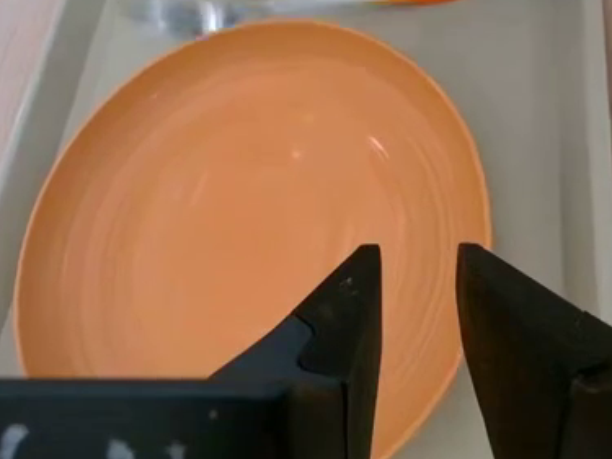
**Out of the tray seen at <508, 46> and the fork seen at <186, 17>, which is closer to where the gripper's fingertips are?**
the tray

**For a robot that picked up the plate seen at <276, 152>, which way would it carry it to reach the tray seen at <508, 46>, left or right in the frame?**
right

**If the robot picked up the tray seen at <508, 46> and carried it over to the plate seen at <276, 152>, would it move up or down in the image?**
down

